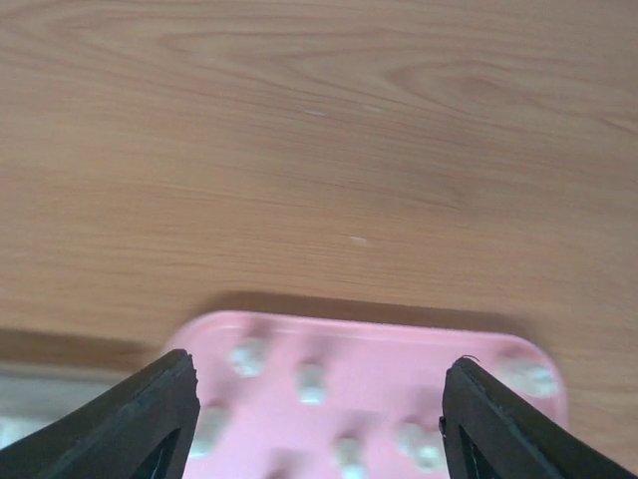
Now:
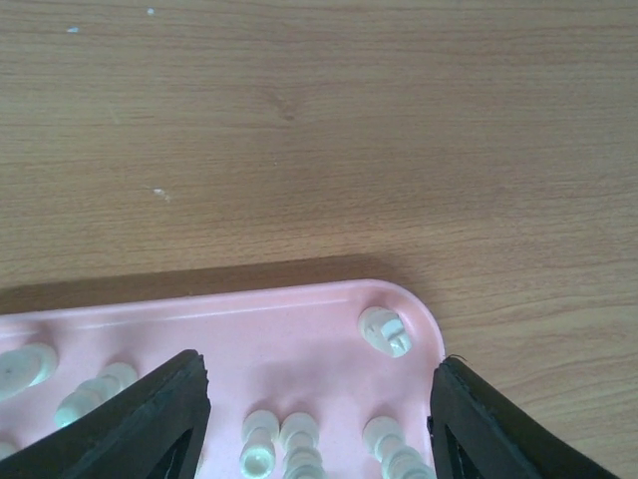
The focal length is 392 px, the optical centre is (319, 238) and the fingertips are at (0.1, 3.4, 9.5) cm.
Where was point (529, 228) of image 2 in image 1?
out of view
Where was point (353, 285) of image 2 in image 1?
[493, 337]
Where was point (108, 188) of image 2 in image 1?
[323, 230]
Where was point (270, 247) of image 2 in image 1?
[432, 296]
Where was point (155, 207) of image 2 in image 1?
[354, 250]
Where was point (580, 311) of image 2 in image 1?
out of view
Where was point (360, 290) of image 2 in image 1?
[498, 342]
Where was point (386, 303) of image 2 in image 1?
[517, 355]
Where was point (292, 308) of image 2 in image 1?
[445, 346]
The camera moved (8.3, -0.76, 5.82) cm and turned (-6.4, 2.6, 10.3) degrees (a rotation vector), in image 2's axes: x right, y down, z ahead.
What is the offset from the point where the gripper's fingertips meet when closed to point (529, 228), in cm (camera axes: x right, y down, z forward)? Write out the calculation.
Same point in image 1: out of view, so can't triangulate
Depth ≈ 19.3 cm
Right of the camera ≈ 10.5 cm
Down from the camera ≈ -0.5 cm
From the fingertips = (right, down, depth) - fingertips = (10.5, -0.5, 19.3) - (0.1, 3.4, 9.5) = (10.4, -3.9, 9.8) cm
Between the fingers? no
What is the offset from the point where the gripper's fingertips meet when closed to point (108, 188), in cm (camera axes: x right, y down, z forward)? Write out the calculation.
Same point in image 1: (323, 230)
Lens distortion: small
Corrected for the turn = (323, 230) rotated by (6.4, -2.6, -10.3) degrees = (300, 187)
Shift in x = 300 - 108 = 192 px
Pixels from centre = 300 - 319 = -19 px
Depth = (focal length × move right - pixels from centre × move ahead) / shift = (392 × 8.3 - (-19) × 5.82) / 192 = (3253.6 - (-110.58)) / 192 = 3364.18 / 192 = 17.5 cm
Right of the camera = (x - centre x) × depth / focal length = (108 - 319) × 17.5 / 392 = -9.4 cm
Down from the camera = (y - centre y) × depth / focal length = (188 - 238) × 17.5 / 392 = -2.2 cm
From the fingertips = (right, down, depth) - fingertips = (-9.4, -2.2, 17.5) - (0.1, 3.4, 9.5) = (-9.5, -5.6, 8.0) cm
Between the fingers? no
